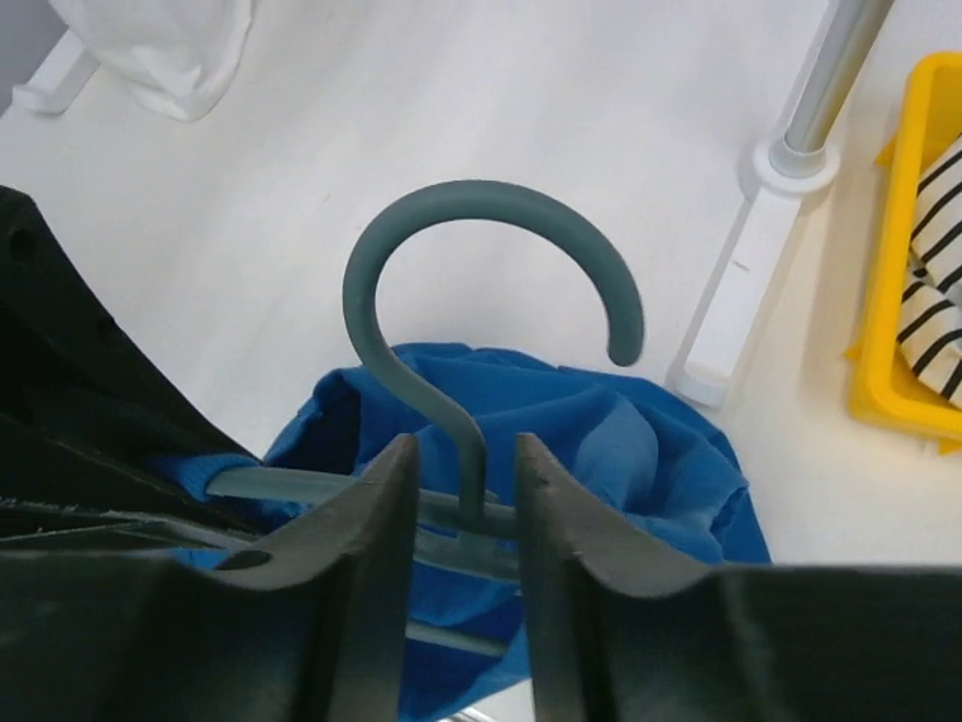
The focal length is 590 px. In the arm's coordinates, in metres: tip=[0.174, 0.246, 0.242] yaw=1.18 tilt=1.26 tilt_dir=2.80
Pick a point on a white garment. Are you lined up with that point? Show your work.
White garment: pixel (929, 330)
Where the gripper would land if lowered straight down: (466, 446)
Offset right in the picture: about 0.239 m
Offset up in the picture: about 0.109 m
Picture right, in the arm's axes = (cos(yaw), sin(yaw)) = (cos(1.18), sin(1.18)) = (0.381, 0.925)
Picture up, in the arm's axes = (-sin(yaw), cos(yaw)) = (-0.925, 0.381)
Move = offset right * picture right + offset up * picture up = 0.239 * (0.381, 0.925) + 0.109 * (-0.925, 0.381) = (-0.010, 0.263) m
Target = tip + move = (0.174, 0.246) + (-0.010, 0.263) = (0.164, 0.509) m
Length of the move = sqrt((-0.010)^2 + 0.263^2) = 0.263 m
Lined up (within 0.02 m)? 0.263 >= 0.02, so no
